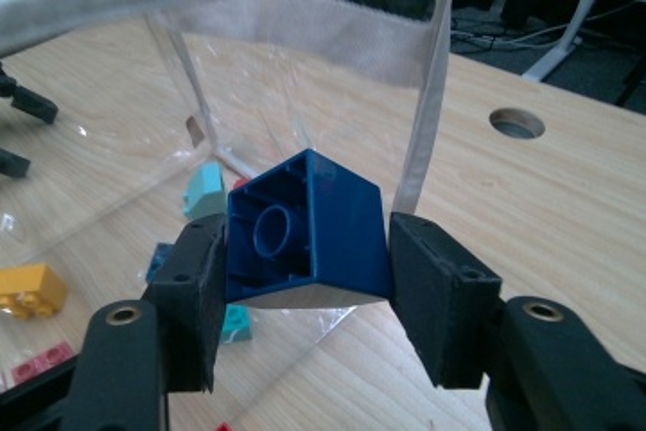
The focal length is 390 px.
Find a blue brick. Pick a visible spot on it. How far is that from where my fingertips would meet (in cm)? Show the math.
Where the fingertips would meet: pixel (304, 238), depth ≈ 11.2 cm
Blue brick: pixel (316, 230), depth ≈ 8.3 cm
Ahead = object depth − fingertip depth = 8.3 − 11.2 = -2.9 cm
Right of the fingertips ≈ 0.0 cm
Down from the fingertips ≈ -0.3 cm
Total distance = √(ahead² + right² + down²) = √((-2.9)² + 0.0² + (-0.3)²) = 2.9 cm
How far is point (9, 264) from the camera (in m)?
0.293
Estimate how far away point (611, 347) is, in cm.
23.4
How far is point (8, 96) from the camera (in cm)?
38.4
